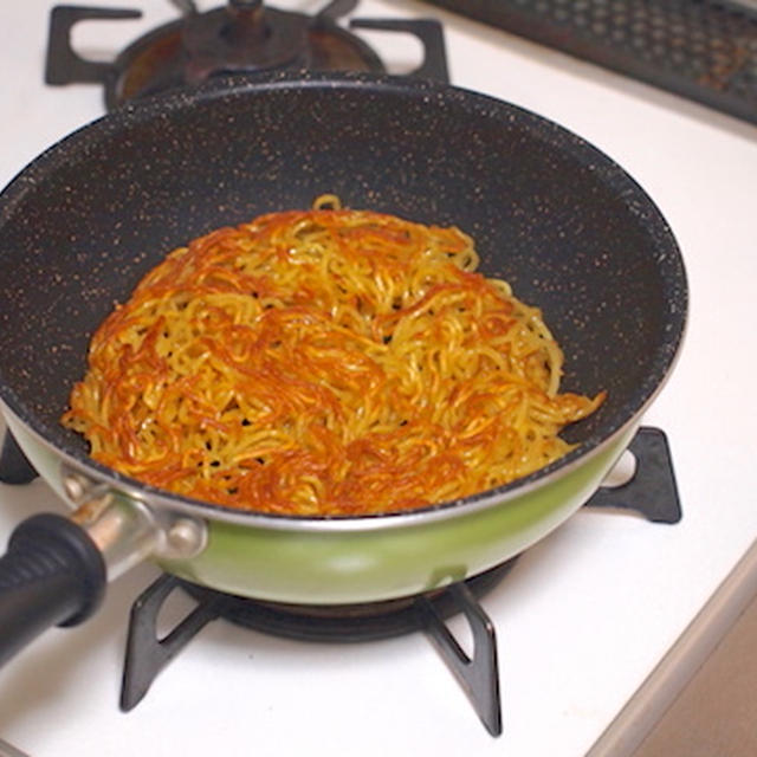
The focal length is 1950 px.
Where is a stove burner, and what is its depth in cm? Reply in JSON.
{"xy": [327, 631], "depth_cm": 72.8}
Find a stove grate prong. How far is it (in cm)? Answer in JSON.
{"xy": [460, 661], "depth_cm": 71.7}
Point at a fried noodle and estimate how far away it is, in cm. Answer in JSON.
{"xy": [323, 370], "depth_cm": 79.0}
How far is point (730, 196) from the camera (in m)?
0.947
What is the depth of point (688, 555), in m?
0.770
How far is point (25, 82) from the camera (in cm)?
98.8
